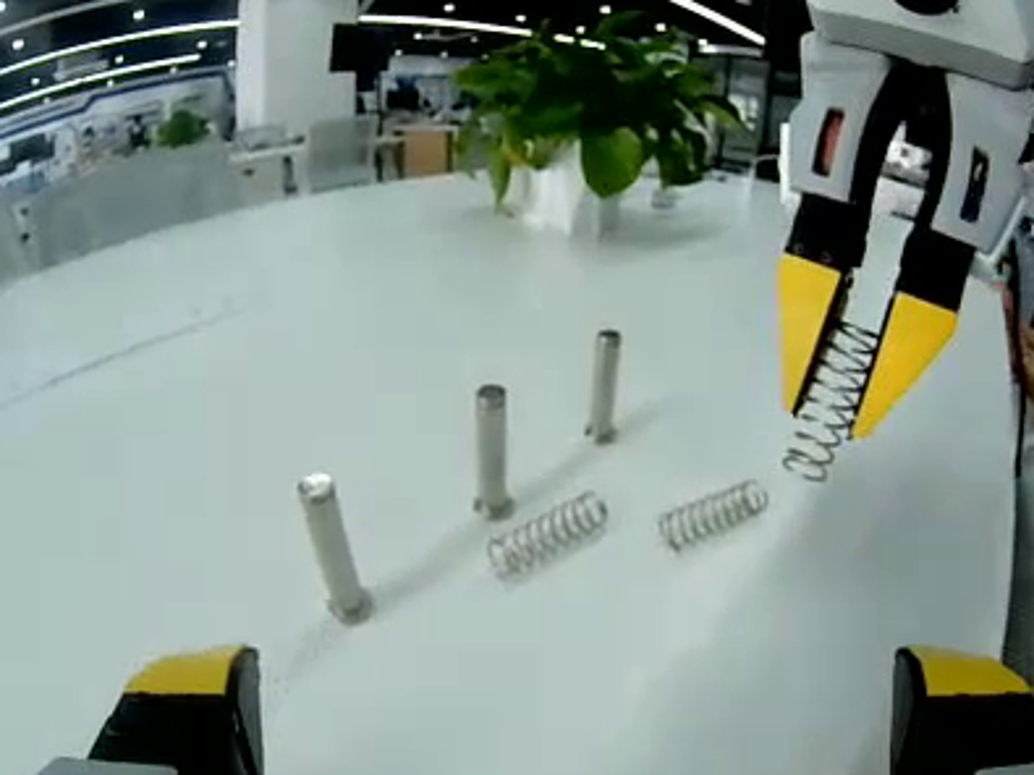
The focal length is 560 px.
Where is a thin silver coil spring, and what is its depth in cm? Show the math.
Pixel: (569, 524)
Endpoints: (492, 564), (606, 506)
Apparent size = √((606 - 492)² + (564 - 506)²) = 128 px
True size ≈ 5.3 cm
Depth = focal length · true size / apparent size = 560 · 5.3 / 128 = 23.2 cm
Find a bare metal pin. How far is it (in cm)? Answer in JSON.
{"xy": [346, 598], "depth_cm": 17.3}
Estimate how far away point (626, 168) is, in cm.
59.7
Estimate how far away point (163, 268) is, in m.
0.56
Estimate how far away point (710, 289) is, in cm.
53.1
